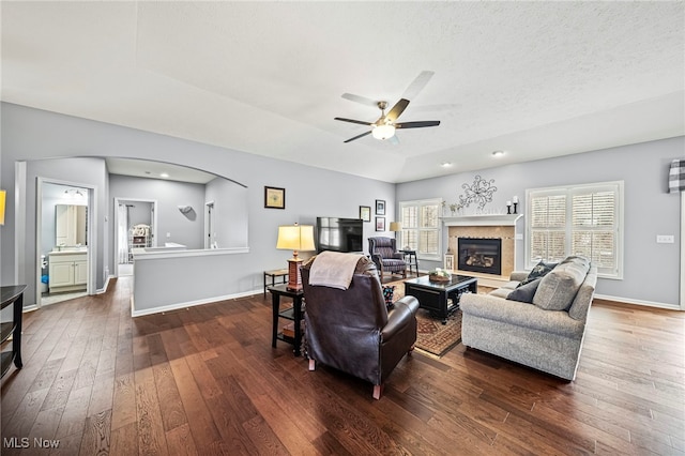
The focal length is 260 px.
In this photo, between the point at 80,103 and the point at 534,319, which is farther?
the point at 80,103

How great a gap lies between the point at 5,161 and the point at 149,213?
21.2 feet

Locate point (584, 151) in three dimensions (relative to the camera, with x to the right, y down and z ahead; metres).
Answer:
(4.60, -1.45, 4.87)

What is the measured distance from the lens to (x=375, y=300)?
1862 mm

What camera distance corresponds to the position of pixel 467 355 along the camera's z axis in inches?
103

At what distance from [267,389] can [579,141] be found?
20.1ft

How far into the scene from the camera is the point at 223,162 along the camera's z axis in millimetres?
4582

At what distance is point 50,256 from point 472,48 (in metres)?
7.32

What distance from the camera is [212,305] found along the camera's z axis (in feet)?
14.0

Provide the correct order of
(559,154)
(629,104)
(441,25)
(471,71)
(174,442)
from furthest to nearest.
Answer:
(559,154) > (629,104) > (471,71) > (441,25) > (174,442)

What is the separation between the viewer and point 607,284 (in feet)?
15.3

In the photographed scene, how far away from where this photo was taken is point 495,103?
3588mm

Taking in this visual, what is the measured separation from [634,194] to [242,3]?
20.9ft

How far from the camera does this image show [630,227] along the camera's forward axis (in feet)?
14.6

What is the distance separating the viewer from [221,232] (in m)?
6.86

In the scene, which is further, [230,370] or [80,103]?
[80,103]

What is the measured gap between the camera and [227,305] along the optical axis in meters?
4.27

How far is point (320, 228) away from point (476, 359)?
3987 mm

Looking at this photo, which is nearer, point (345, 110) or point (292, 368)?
point (292, 368)

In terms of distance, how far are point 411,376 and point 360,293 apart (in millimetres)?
1013

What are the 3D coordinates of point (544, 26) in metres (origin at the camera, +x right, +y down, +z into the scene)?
(1.73, -1.73, 2.21)

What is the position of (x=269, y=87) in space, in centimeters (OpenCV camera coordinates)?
(-92, -177, 322)

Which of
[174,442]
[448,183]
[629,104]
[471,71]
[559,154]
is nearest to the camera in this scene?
[174,442]
